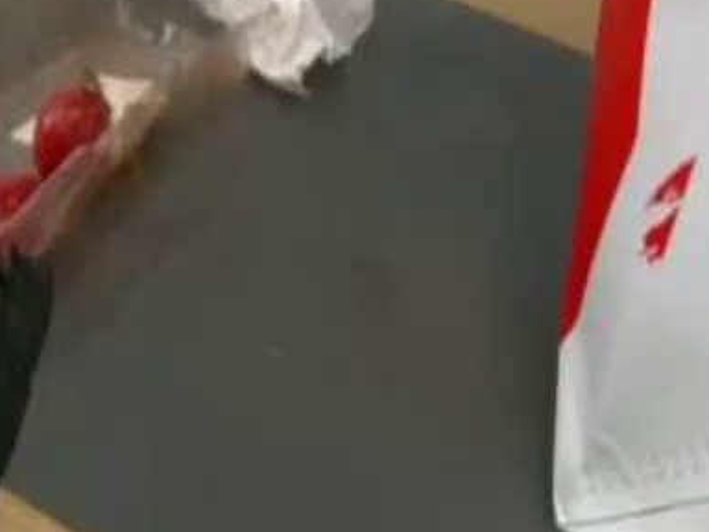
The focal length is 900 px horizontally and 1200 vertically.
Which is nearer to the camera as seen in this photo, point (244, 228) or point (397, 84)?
point (244, 228)

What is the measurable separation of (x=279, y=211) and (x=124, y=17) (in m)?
0.130

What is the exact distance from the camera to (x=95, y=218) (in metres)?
0.321

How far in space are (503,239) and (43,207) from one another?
0.613 feet

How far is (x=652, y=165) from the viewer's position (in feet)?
0.785

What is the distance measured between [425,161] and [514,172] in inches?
1.74

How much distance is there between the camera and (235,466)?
257 millimetres

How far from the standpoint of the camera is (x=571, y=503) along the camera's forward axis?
0.856 ft

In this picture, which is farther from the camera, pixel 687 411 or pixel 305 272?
pixel 305 272

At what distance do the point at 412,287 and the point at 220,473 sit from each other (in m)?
0.109

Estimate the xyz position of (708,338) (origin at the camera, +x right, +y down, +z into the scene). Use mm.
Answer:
(91, 14, 232)

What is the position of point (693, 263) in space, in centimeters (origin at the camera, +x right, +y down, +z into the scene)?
(8.7, -0.1, 23.1)

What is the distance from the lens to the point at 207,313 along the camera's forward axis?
0.985 feet

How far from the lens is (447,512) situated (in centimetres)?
26.4

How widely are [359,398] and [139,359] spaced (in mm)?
69

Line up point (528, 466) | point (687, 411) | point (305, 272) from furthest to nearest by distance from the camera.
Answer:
point (305, 272) > point (528, 466) > point (687, 411)

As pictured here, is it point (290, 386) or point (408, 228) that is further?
point (408, 228)

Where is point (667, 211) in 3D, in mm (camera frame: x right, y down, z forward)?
(81, -11, 234)

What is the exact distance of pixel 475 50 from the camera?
0.510 meters

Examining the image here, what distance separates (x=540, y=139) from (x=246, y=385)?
224 millimetres

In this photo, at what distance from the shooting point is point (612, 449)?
25.3cm

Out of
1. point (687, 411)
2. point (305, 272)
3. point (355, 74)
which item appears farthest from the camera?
point (355, 74)

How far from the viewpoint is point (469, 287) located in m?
0.346
